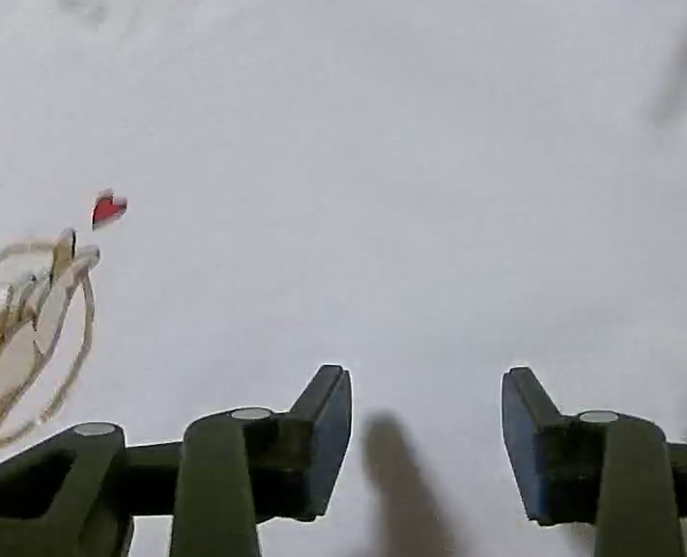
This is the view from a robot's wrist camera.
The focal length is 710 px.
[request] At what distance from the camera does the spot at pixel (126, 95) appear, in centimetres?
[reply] 28.0
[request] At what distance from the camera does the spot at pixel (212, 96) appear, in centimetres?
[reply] 26.6
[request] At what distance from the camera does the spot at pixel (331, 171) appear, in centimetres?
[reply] 23.4
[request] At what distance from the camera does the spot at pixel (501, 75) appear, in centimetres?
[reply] 23.2
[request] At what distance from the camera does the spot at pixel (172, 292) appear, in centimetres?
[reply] 23.2
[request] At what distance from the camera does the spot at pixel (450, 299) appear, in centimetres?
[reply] 20.3
